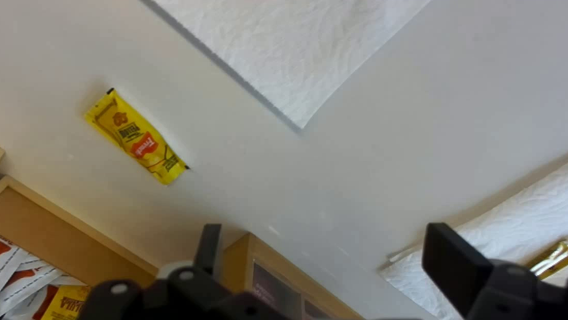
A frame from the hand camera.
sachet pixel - (x=137, y=136)
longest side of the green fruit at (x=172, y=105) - Not found
